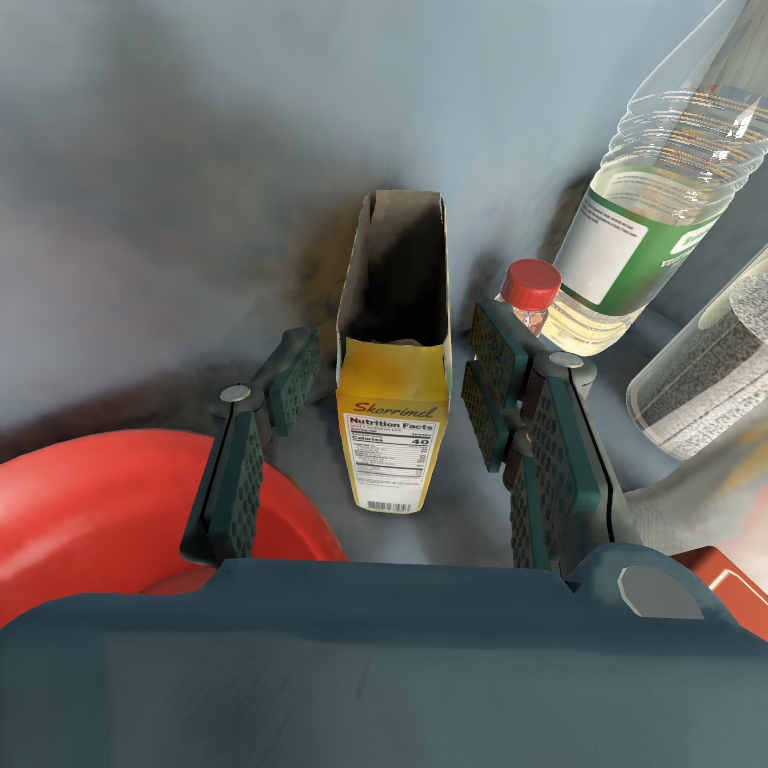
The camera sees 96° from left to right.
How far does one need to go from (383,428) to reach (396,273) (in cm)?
11.3

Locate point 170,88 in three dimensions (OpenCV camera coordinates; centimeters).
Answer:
(-7.6, -10.5, 12.2)

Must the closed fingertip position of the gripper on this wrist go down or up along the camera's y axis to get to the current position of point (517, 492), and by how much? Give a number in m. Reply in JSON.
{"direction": "down", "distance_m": 0.035}

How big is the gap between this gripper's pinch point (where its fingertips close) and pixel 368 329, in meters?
0.117

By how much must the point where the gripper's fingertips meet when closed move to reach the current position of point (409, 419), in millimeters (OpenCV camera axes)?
(7, 20, 6)

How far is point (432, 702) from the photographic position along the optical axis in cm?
2.8

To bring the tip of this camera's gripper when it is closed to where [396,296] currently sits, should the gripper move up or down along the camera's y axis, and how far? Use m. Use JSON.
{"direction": "up", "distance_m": 0.053}

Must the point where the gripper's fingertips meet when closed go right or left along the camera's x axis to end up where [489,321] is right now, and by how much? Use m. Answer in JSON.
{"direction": "right", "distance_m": 0.032}

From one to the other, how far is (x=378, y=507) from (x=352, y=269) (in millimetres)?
163

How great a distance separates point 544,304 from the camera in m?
0.243

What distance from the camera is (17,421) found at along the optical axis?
0.178 m

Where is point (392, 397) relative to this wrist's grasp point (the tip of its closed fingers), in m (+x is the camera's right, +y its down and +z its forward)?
(0.000, 0.011, -0.004)

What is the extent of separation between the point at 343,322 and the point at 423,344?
141 mm

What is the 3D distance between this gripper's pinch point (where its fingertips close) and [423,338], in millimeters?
135

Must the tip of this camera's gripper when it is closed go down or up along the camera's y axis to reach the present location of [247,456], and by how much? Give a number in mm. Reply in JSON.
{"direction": "down", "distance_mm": 23}

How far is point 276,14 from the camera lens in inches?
4.83

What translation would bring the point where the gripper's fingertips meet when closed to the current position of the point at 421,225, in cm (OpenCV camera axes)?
(1.7, -8.1, 5.7)

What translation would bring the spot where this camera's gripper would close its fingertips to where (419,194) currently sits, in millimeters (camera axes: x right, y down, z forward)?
(15, -90, 42)

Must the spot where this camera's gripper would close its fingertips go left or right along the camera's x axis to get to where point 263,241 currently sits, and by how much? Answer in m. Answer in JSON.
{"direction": "left", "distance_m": 0.066}

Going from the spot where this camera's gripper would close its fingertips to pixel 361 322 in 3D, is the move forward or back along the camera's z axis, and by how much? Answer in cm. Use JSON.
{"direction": "forward", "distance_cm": 7.3}
